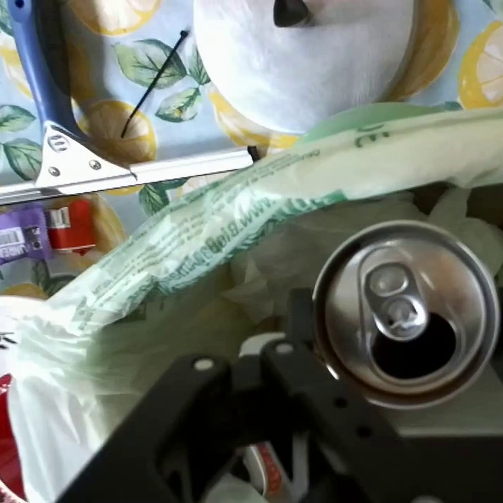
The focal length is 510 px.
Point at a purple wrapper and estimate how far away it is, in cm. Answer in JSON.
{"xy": [10, 238], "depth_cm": 42.1}
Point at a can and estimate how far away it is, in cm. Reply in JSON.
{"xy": [404, 292], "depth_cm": 14.4}
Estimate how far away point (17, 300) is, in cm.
39.6
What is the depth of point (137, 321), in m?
0.237
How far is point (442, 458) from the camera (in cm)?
8.9
